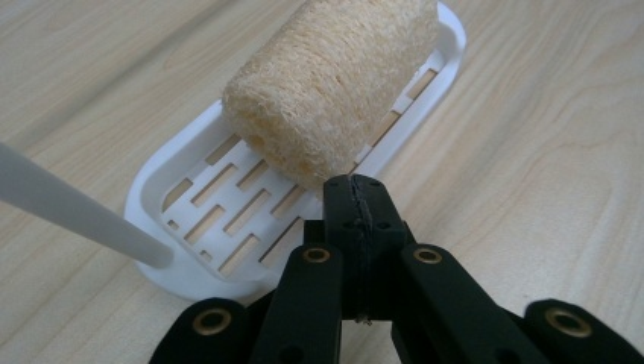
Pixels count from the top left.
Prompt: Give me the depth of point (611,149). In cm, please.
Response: 13.9cm

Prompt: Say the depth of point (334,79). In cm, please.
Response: 9.9cm

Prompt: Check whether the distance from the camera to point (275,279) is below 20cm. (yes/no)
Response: yes

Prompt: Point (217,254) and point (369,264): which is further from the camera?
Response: point (217,254)

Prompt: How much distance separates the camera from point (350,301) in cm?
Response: 7.8cm

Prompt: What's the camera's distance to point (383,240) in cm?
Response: 7.6cm

